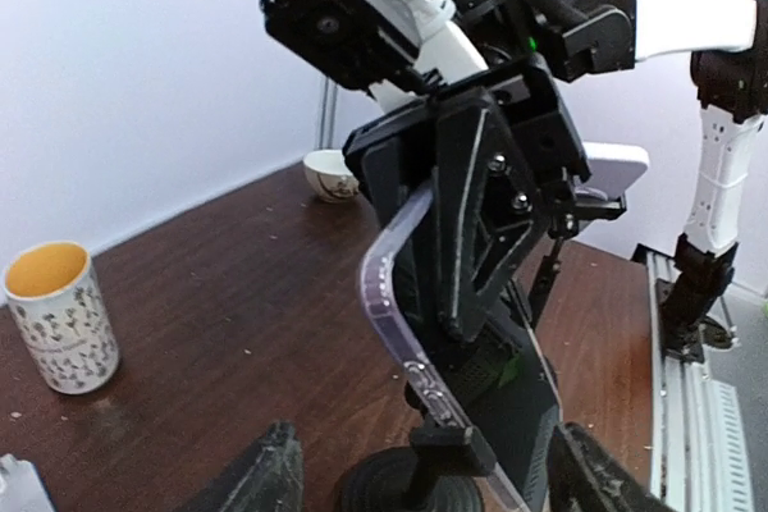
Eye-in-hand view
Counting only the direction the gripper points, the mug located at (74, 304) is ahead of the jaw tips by 149 mm.
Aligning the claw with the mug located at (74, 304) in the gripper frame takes 279 mm left and 81 mm down.
